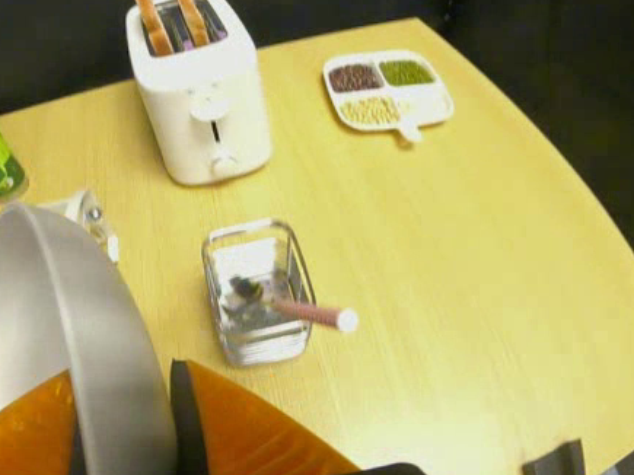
Check whether the distance from the camera to the surface at column 491, row 98 is below 100 centimetres. Return a boolean.
=> true
Identify whichever of the surface at column 18, row 308 and the surface at column 376, row 309 lies farther from the camera.
=> the surface at column 376, row 309
What depth would a depth sensor at the camera report for the surface at column 308, row 251, in cm?
=> 46.1 centimetres
Q: distance between the surface at column 197, row 296 and the surface at column 491, row 98, in cm?
=> 46.9 centimetres
please estimate depth for the surface at column 247, row 318
Give it in cm.
=> 38.3 centimetres
How far does the surface at column 373, row 356 lie from the point of view of this shot, in cm?
=> 39.6 centimetres
Find the distance between the surface at column 197, row 296 and the camera. Give it in cm.
=> 43.0 centimetres
